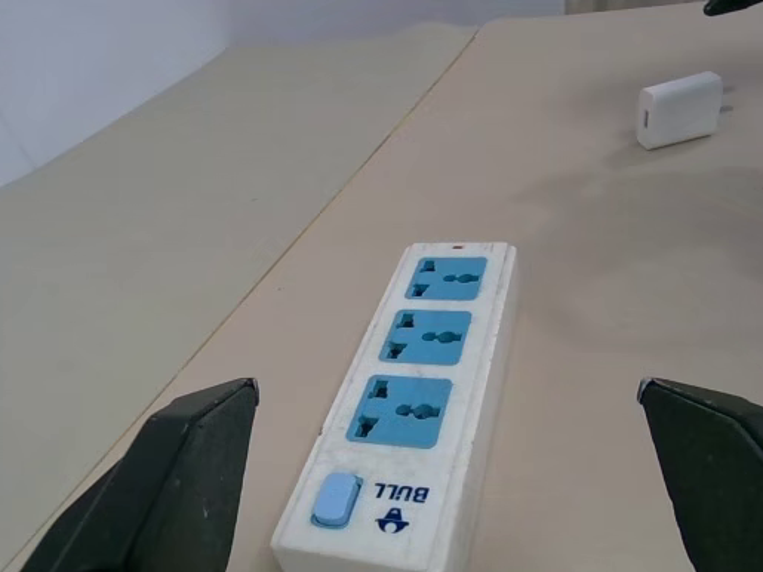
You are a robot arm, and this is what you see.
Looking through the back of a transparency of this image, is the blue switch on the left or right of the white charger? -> right
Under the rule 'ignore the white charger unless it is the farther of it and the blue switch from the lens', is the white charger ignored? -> no
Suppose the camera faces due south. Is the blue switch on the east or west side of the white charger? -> east
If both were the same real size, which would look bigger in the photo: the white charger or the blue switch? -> the blue switch
